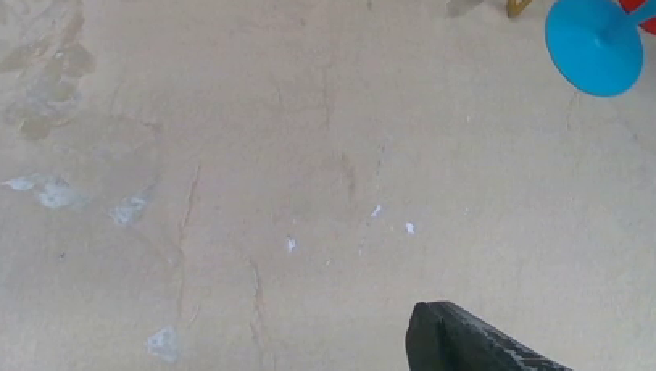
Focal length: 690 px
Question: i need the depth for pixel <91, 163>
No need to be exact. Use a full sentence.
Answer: The scene depth at pixel <91, 163> is 13 in.

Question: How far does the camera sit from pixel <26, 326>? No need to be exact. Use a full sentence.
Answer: Relative to the camera, pixel <26, 326> sits at a depth of 12 in.

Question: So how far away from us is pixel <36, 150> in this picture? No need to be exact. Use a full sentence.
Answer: Judging by eye, pixel <36, 150> is 13 in from the camera.

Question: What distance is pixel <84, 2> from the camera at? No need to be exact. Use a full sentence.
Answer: The depth of pixel <84, 2> is 14 in.

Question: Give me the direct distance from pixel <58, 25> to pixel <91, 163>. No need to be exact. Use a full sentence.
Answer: The straight-line distance between pixel <58, 25> and pixel <91, 163> is 3 in.

